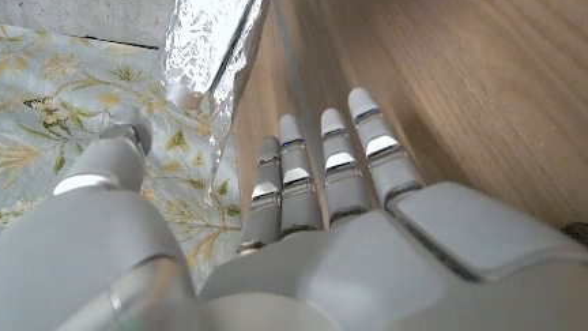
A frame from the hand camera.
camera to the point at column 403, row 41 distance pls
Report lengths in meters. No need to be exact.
0.24 meters

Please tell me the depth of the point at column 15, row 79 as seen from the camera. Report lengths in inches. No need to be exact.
20 inches

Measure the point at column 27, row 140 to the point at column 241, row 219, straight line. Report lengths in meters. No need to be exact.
0.38 meters

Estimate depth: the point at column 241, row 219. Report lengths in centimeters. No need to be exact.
56 centimeters

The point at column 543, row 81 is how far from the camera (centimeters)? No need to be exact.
16 centimeters

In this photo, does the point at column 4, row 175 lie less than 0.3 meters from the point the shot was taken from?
no

